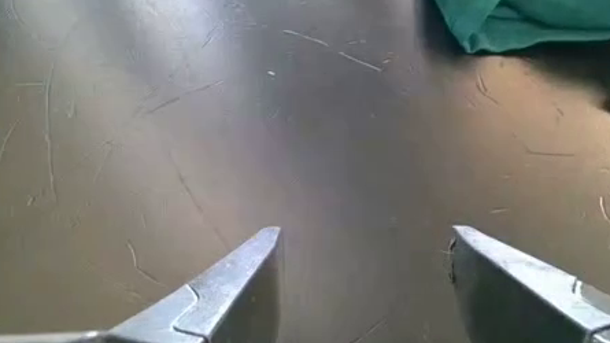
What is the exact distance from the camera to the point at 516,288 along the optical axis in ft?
0.242

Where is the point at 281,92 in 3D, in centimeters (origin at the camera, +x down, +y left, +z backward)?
(-3.3, 0.9, -18.8)

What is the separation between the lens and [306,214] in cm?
16.0

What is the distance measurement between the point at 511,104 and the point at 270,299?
0.142 metres

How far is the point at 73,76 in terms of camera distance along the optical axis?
196 mm

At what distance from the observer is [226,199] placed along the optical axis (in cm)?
16.4

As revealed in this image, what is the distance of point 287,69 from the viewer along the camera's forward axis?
195 millimetres

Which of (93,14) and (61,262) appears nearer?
(61,262)

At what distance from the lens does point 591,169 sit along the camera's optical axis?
166mm

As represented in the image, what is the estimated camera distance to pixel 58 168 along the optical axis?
173 mm

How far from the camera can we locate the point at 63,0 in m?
0.220

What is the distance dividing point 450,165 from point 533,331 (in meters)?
0.105

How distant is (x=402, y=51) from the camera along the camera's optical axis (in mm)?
198

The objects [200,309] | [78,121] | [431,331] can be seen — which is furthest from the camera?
[78,121]

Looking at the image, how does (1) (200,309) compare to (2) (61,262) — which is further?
(2) (61,262)

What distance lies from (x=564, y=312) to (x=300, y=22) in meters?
0.177

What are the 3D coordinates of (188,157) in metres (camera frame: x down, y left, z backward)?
(-0.006, 0.044, -0.174)

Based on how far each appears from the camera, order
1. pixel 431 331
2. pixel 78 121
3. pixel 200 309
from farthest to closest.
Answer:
pixel 78 121
pixel 431 331
pixel 200 309

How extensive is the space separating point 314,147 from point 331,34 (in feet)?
0.204

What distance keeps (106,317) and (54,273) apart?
25 mm

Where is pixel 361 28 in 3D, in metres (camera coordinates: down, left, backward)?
(-0.067, -0.027, -0.206)

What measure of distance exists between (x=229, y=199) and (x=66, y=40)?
0.115 meters
